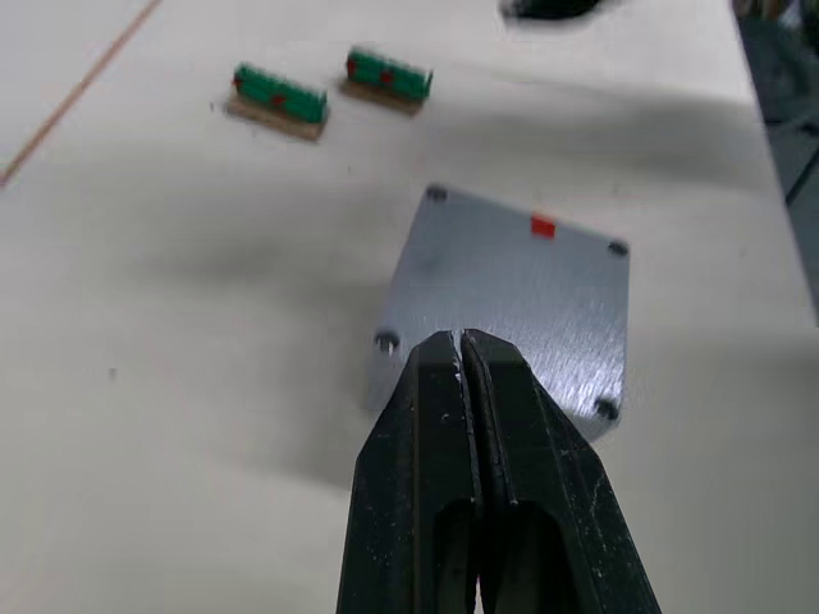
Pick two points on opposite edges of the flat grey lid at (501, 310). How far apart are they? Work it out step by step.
Actual span ≈ 7.7 cm
Edges: (387, 295), (627, 328)
Span in pixels = sqrt((627 - 387)^2 + (328 - 295)^2) = 242 px
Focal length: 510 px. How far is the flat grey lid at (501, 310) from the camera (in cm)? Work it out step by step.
Distance = focal length * actual span / span in pixels = 510 * 7.7 / 242 = 16.2 cm
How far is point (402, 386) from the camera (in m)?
0.075
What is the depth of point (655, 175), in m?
0.287
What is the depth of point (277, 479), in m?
0.173
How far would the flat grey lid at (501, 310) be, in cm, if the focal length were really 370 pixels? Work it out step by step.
Distance = focal length * actual span / span in pixels = 370 * 7.7 / 242 = 11.8 cm
